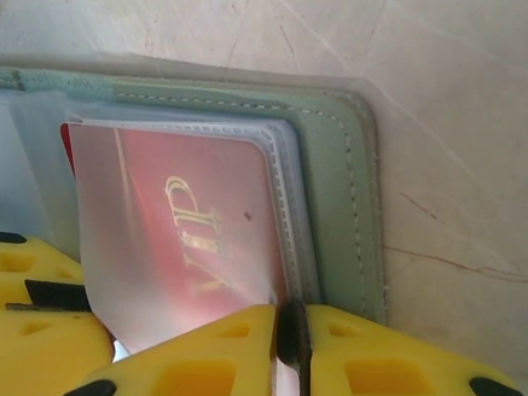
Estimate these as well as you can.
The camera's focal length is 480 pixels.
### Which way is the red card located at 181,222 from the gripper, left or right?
With respect to the fingers, the red card located at 181,222 is located on the left.

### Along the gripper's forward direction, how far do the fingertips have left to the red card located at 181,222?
In the pointing direction, the distance still to close between the jaws and the red card located at 181,222 is 11 mm.

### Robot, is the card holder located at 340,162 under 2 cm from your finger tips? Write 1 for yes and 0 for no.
0

